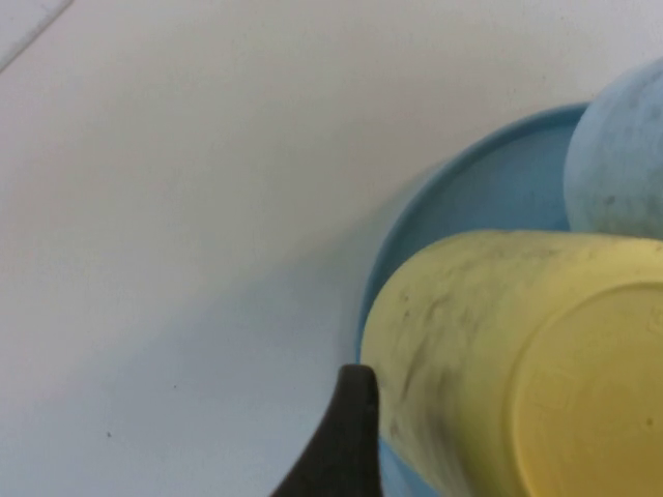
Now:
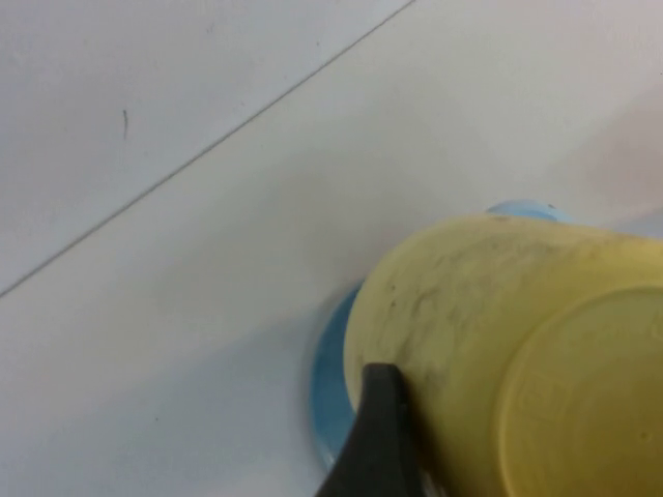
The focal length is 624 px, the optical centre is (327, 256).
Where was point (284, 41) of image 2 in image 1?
out of view
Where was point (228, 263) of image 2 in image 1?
[205, 150]
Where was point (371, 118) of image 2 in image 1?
out of view
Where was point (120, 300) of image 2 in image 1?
[34, 224]
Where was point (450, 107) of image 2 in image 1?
out of view
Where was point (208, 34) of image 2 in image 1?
out of view
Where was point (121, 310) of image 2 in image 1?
[38, 239]
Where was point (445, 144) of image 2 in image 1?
out of view
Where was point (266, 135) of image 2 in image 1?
out of view
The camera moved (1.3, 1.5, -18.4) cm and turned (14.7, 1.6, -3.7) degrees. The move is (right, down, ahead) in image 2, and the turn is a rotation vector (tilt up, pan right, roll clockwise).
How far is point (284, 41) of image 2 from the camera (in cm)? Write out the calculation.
Match in image 1: out of view, so can't triangulate
Estimated depth ≈ 44.5 cm
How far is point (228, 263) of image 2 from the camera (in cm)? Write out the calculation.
Match in image 1: (205, 150)
Lens distortion: small
With the camera's turn undone = (205, 150) rotated by (-14.7, -1.6, 3.7) degrees = (190, 303)
Parallax in y = 303 - 263 = 40 px
Pixels from centre = 303 - 256 = 47 px
Depth = (focal length · move down - pixels from centre · move ahead) / parallax = (624 · 1.5 - 47 · (-18.4)) / 40 = (936 - (-864.8)) / 40 = 1800.8 / 40 = 45.0 cm
